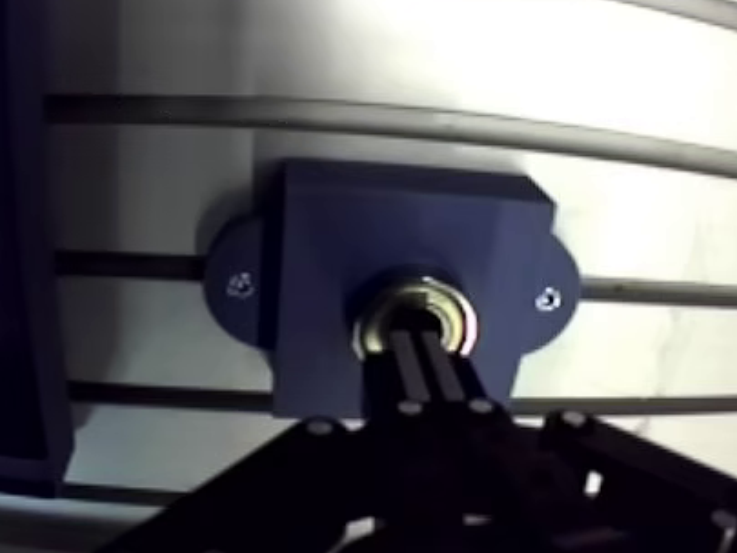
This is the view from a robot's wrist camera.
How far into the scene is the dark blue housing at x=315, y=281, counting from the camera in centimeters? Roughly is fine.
19 centimetres.
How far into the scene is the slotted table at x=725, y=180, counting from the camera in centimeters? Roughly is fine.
22 centimetres.
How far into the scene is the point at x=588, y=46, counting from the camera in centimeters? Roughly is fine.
19 centimetres.
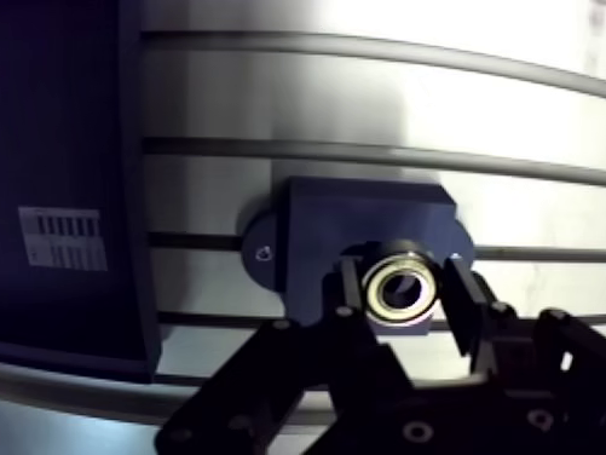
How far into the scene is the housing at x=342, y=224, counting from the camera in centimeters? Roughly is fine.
20 centimetres.
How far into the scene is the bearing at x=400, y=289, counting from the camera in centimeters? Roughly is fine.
18 centimetres.
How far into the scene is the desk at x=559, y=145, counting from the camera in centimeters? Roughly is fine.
21 centimetres.
